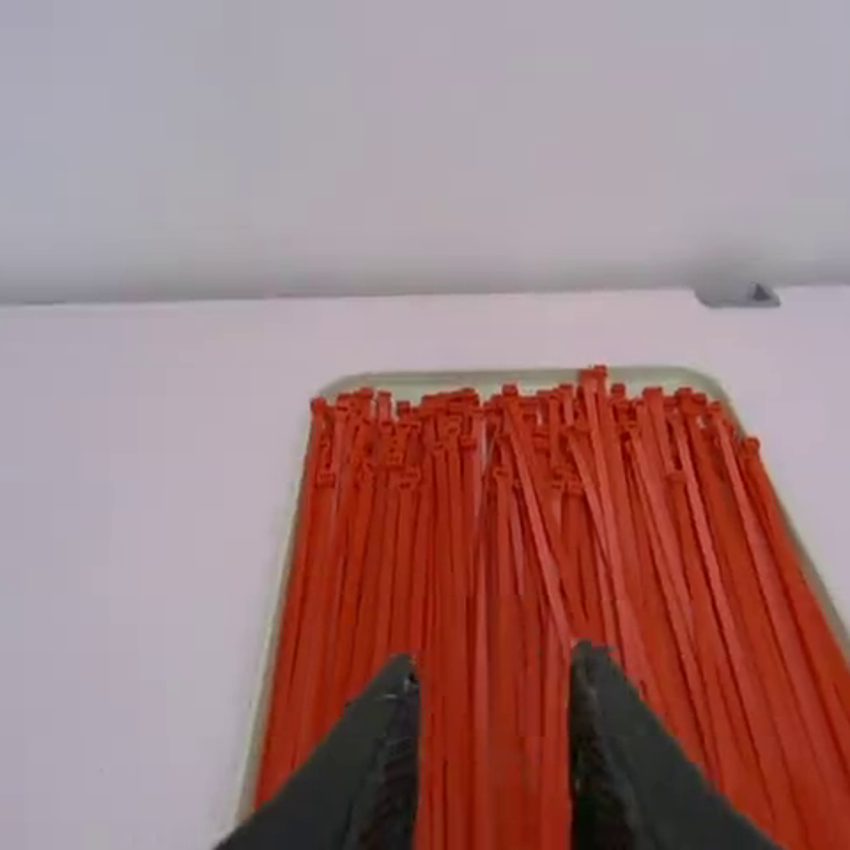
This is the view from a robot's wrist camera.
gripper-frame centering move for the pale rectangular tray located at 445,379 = Left: 3.2 cm / down: 9.9 cm.
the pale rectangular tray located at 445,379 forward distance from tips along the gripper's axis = 35.8 cm.
